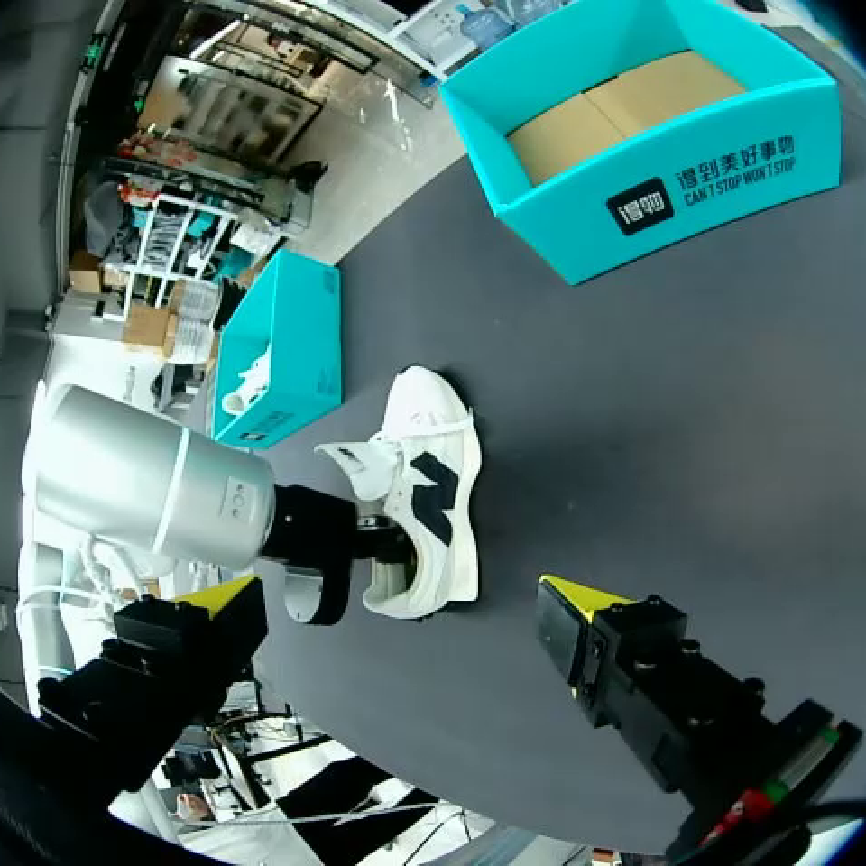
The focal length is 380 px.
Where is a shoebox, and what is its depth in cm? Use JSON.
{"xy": [287, 316], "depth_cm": 60.3}
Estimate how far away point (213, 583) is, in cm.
128.2
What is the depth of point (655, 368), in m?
0.279
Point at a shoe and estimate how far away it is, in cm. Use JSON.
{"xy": [423, 459], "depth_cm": 40.2}
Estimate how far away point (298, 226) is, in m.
2.818
